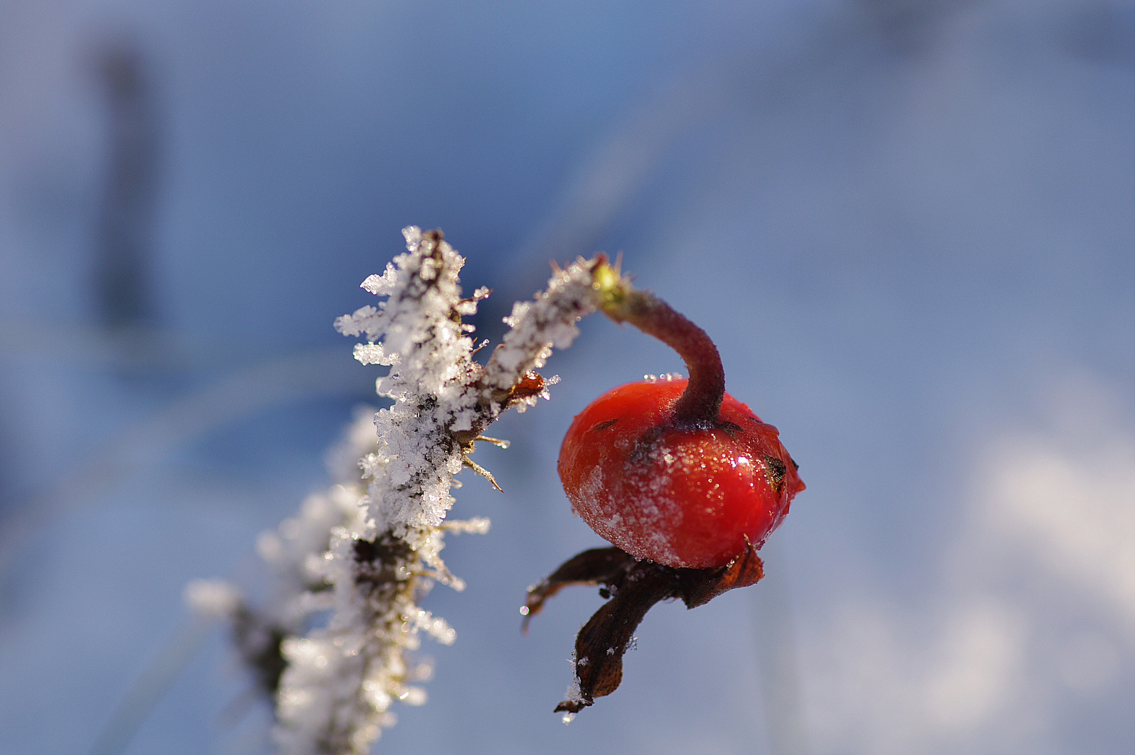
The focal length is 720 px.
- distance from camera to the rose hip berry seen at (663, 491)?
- About 1.7 in
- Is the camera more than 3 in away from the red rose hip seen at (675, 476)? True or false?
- False
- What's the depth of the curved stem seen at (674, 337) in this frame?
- About 1.5 in
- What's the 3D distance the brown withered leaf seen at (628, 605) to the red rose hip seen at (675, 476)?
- About 0.5 in
